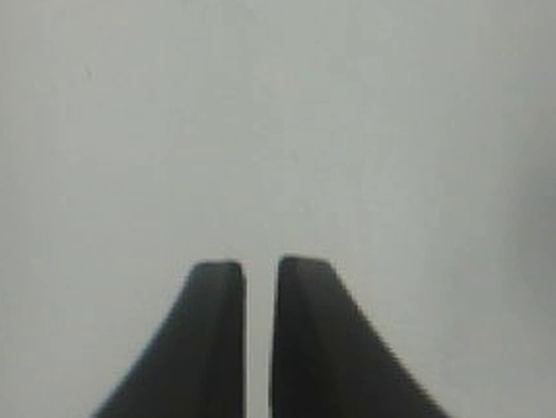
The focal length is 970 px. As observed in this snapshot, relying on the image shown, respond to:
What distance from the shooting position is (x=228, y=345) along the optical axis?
97 millimetres

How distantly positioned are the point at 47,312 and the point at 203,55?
0.263 ft

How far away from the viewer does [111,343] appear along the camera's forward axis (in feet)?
0.82

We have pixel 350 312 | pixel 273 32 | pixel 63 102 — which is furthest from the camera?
pixel 63 102

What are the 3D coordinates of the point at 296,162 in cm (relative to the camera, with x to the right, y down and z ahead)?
(0.4, -1.1, 22.7)

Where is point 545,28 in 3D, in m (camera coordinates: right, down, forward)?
(0.056, -0.038, 0.203)

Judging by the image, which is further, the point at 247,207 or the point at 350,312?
the point at 247,207

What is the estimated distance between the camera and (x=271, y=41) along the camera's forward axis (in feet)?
0.75

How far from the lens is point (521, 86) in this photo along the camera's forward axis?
0.674 feet

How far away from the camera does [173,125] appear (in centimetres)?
24.0

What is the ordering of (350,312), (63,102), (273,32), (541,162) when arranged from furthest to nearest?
(63,102), (273,32), (541,162), (350,312)

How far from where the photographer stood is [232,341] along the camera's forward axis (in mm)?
98

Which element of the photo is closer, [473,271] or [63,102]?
[473,271]

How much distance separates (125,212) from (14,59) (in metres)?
0.06

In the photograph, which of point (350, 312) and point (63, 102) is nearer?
point (350, 312)

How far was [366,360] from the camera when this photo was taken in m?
0.09

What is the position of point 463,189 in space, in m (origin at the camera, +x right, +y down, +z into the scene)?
(0.040, -0.004, 0.211)

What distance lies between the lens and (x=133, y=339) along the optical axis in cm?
24.8

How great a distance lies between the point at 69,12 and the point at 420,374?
12.7 cm

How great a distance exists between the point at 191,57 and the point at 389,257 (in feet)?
0.23

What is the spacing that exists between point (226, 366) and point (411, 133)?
0.427 feet

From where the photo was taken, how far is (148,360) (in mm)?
94

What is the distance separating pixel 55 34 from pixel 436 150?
108 millimetres
